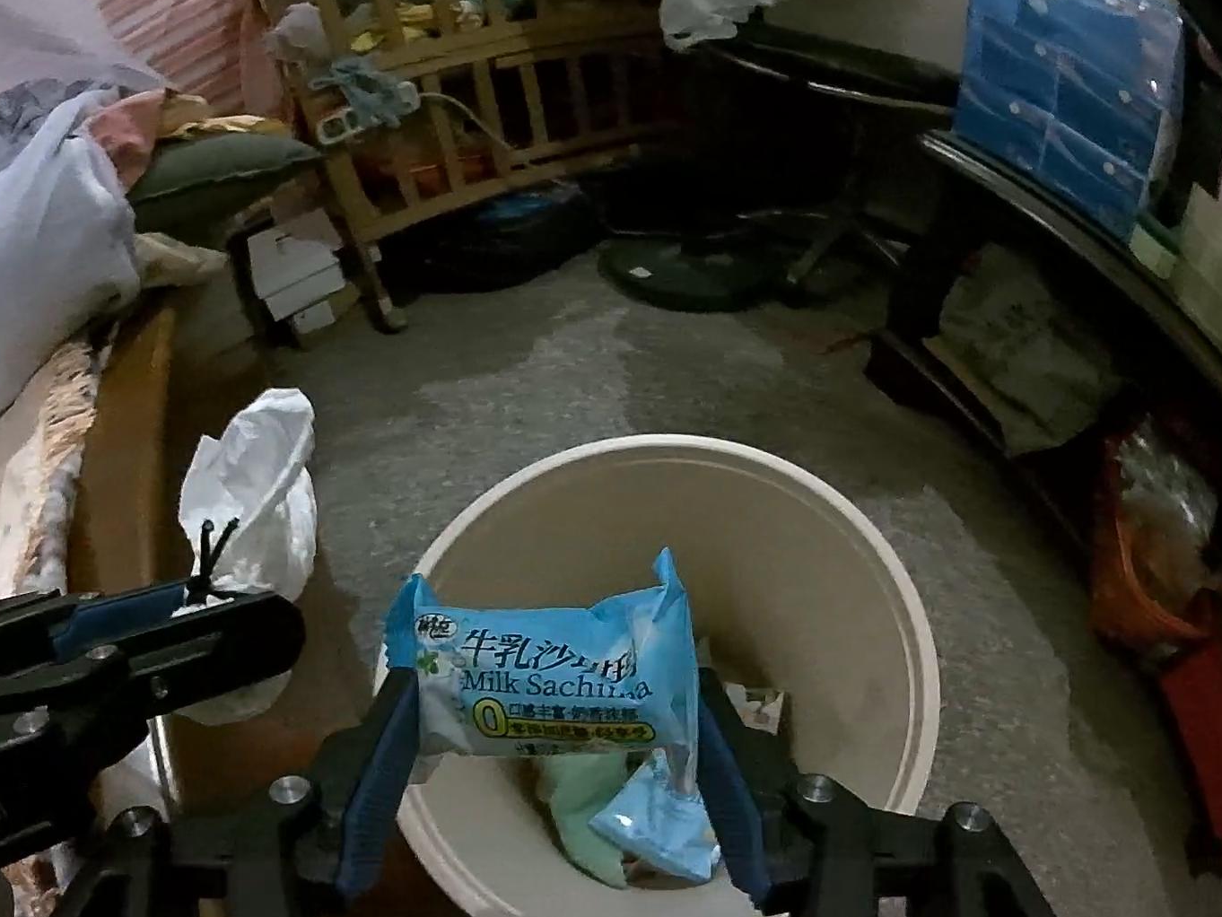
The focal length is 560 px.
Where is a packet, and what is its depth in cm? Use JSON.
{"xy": [605, 675], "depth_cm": 9.8}
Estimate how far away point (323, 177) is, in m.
0.78
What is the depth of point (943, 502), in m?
0.64
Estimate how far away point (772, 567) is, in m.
0.33
